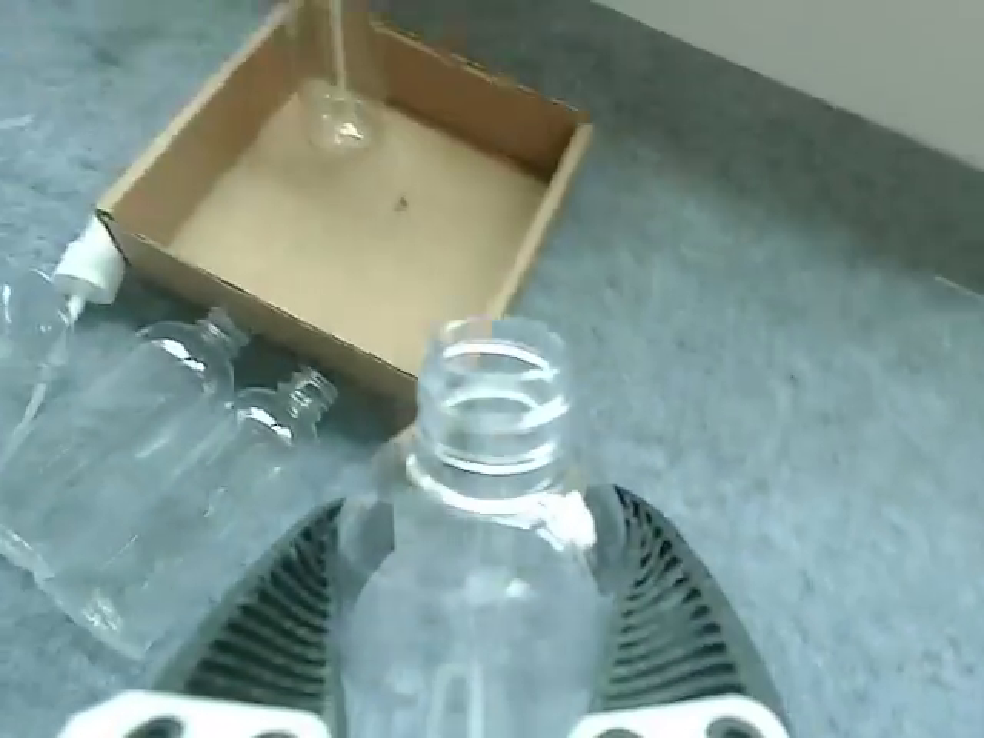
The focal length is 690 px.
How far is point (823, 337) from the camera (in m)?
0.346
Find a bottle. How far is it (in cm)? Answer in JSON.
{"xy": [117, 588], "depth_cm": 24.6}
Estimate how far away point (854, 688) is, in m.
0.274
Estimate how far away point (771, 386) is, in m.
0.329
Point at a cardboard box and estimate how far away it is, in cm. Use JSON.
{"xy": [343, 260], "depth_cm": 31.9}
